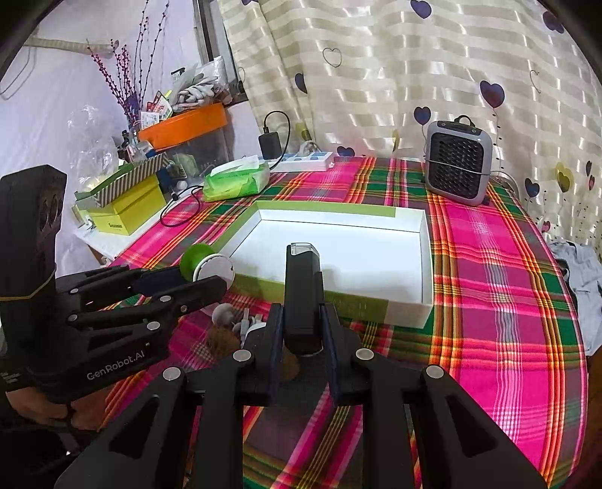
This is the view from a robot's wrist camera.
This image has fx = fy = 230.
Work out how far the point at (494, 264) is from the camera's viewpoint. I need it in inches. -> Roughly 8.4in from the viewpoint.
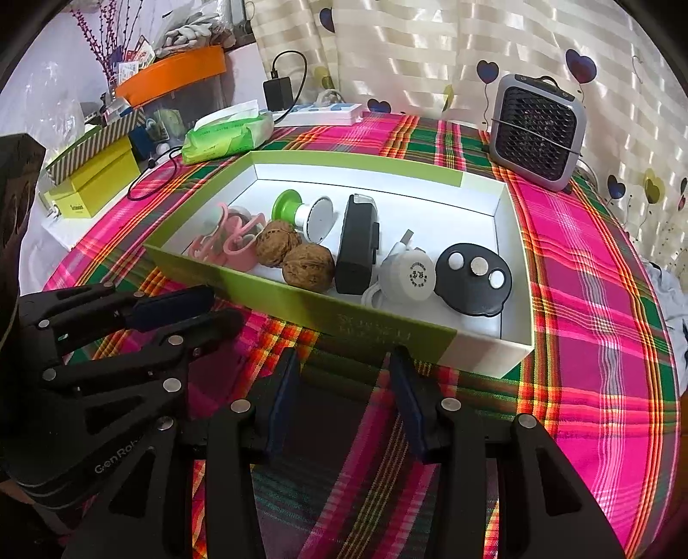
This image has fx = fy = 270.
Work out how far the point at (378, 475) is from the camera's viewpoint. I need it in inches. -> Roughly 3.7in from the viewpoint.
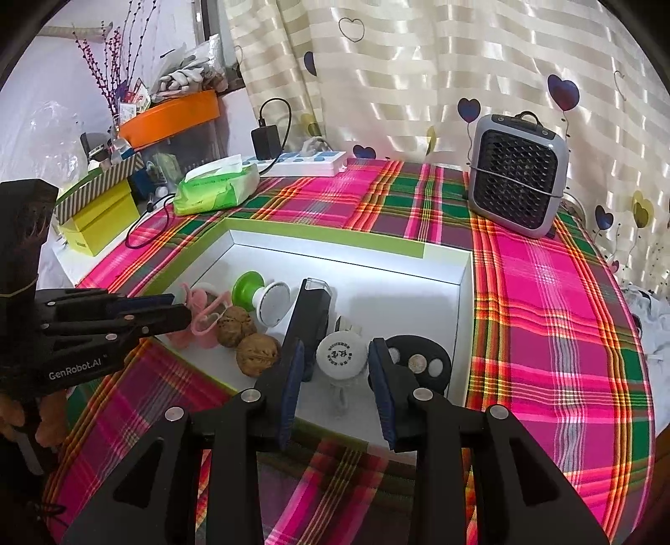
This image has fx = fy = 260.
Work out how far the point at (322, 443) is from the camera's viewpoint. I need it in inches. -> Roughly 4.9in from the viewpoint.
